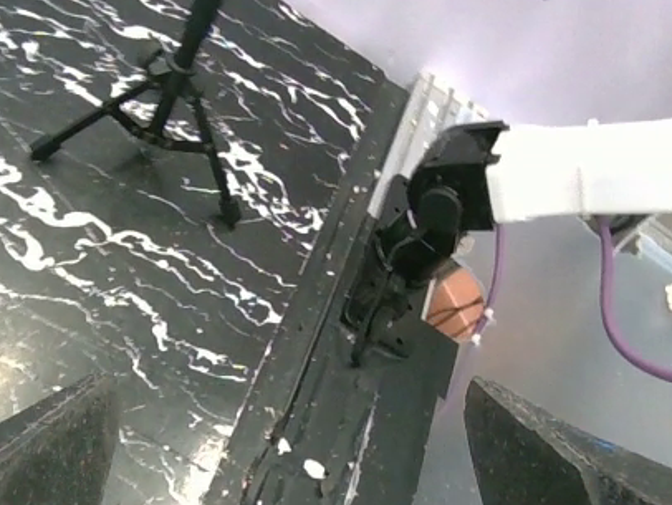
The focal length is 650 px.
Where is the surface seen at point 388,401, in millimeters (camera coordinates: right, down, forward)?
(43, 123, 529)

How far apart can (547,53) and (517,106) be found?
74 mm

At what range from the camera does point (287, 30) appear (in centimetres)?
71.9

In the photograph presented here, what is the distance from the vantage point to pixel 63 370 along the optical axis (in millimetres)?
411

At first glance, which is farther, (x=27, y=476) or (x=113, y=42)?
(x=113, y=42)

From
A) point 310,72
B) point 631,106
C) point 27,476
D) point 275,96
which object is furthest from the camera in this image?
point 631,106

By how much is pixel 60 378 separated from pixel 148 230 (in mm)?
140

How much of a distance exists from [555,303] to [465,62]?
0.299 m

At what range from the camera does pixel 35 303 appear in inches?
16.76

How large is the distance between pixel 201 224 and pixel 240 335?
0.330 feet

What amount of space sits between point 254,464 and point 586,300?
45.3 cm

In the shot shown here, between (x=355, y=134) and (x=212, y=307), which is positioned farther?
(x=355, y=134)

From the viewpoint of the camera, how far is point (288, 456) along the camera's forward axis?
1.520ft

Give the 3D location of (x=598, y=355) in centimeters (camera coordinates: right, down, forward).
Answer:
(27.8, 11.0, 69.6)

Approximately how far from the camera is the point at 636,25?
0.704 meters

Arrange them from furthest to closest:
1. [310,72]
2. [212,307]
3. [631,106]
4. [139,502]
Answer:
[631,106] → [310,72] → [212,307] → [139,502]

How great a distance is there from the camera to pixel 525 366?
63.2 centimetres

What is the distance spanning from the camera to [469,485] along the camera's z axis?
1.716 ft

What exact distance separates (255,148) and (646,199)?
32.7 centimetres

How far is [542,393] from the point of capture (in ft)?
2.045

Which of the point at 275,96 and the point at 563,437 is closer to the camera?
the point at 563,437

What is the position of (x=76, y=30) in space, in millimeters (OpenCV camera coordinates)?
(-227, -193, 571)

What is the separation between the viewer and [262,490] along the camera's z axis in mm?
440
